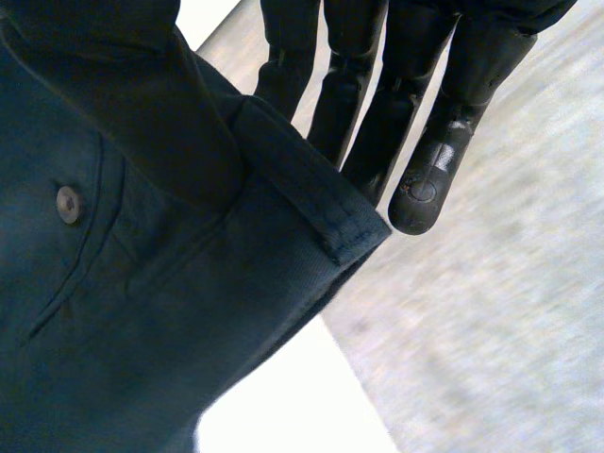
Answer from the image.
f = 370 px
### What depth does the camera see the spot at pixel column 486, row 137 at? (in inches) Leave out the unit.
25.2

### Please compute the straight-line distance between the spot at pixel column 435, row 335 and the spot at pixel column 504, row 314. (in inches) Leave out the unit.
4.7

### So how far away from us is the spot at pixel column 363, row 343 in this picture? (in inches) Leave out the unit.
28.5

